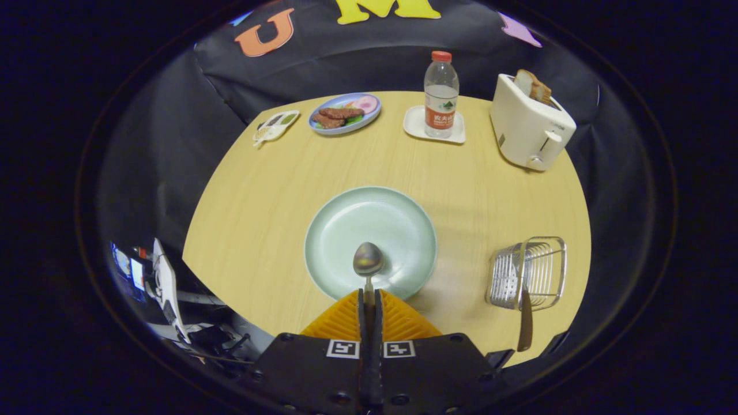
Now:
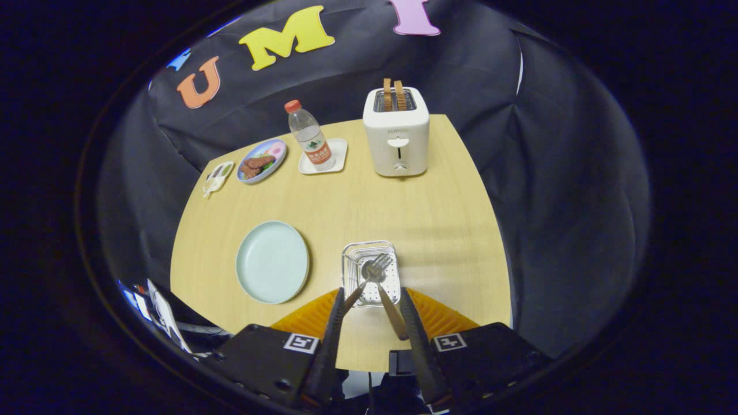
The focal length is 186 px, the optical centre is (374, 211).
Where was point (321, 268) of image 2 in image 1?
[443, 253]
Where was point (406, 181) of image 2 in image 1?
[530, 175]
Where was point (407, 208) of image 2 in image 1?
[531, 202]
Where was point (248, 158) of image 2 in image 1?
[325, 108]
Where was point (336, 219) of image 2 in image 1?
[463, 198]
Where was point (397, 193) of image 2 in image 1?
[521, 184]
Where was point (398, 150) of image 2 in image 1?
[545, 142]
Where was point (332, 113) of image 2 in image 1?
hidden
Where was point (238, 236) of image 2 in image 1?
[308, 199]
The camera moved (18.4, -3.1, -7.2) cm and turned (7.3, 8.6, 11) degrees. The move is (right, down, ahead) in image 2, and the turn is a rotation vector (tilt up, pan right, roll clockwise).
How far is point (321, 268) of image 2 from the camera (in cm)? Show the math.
Same point in image 1: (443, 253)
Lens distortion: too large to triangulate
Depth ≈ 33.2 cm
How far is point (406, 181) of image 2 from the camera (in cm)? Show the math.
Same point in image 1: (530, 175)
Lens distortion: too large to triangulate
Depth ≈ 41.3 cm
